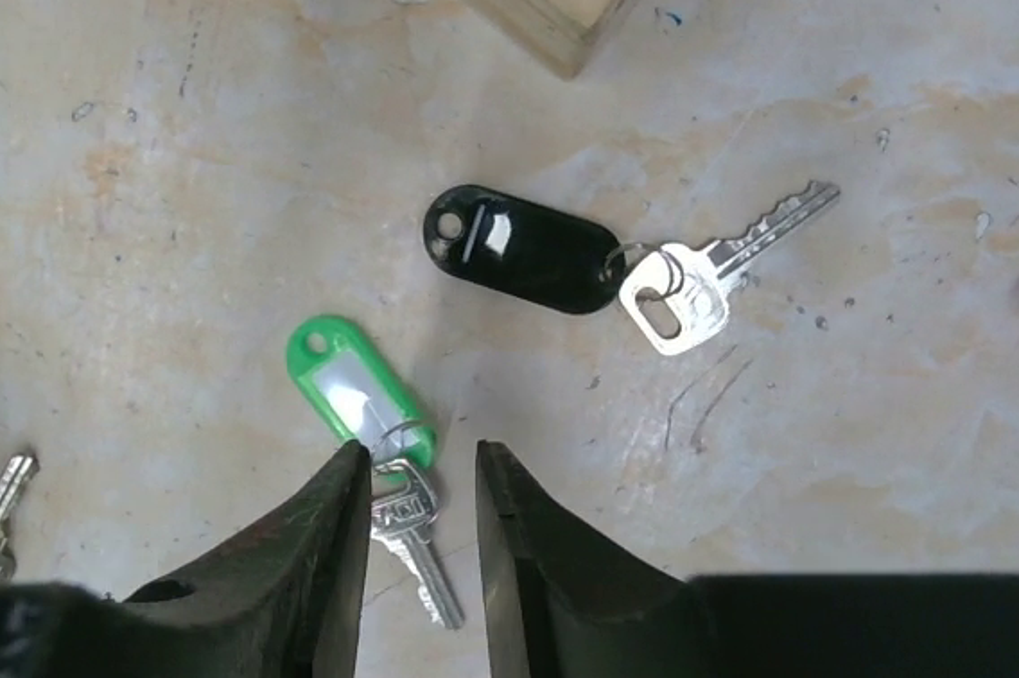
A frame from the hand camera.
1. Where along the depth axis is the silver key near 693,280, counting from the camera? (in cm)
Approximately 16.5 cm.
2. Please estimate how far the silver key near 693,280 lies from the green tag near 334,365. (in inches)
Approximately 3.5 in.
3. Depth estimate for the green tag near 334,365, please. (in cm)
Approximately 17.9 cm.
